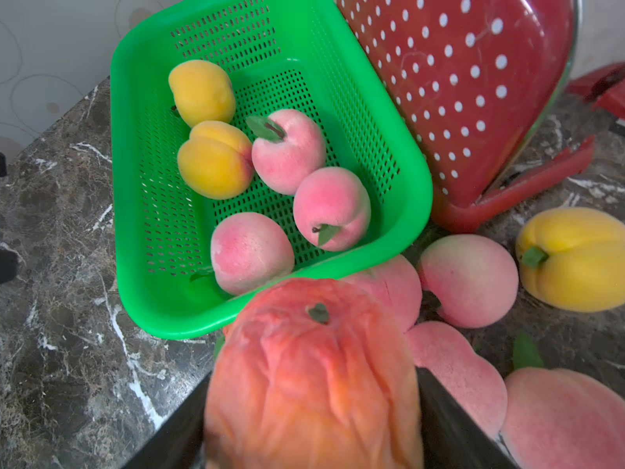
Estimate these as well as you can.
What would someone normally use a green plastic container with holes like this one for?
It is normally used for holding, rinsing or draining fruit and vegetables.
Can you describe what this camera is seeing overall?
A gripper holds a reddish-orange, wrinkled-looking fruit close to the camera, above a dark marble-patterned surface. Behind it is a green plastic basket with pink and yellow peach-like fruits inside, and more of them lie outside it. A red object with white polka dots stands at the upper right.
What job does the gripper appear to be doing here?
Moving fruit, perhaps into the basket
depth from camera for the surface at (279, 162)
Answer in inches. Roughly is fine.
10 inches
